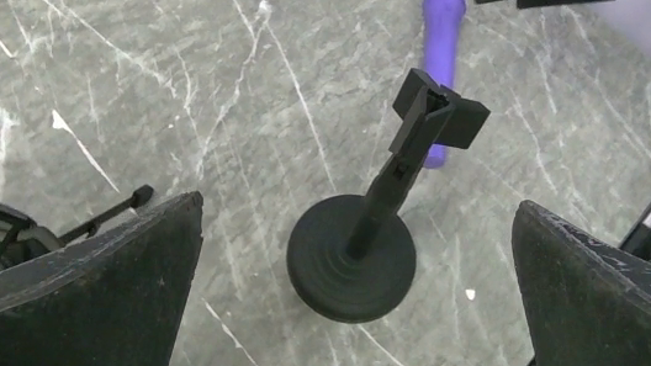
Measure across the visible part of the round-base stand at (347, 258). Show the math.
Actual size: about 10.9 cm
Edge pixels: (293, 228), (407, 292)
Size in pixels = sqrt((407 - 293)^2 + (292 - 228)^2) = 131 px
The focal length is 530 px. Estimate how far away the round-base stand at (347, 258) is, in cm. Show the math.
Depth = focal length * actual size / size in pixels = 530 * 10.9 / 131 = 44.1 cm
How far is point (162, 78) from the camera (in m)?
0.502
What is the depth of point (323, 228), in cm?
45.0
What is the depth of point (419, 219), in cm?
48.9
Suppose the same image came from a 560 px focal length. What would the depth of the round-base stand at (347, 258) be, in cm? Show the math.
Depth = focal length * actual size / size in pixels = 560 * 10.9 / 131 = 46.6 cm
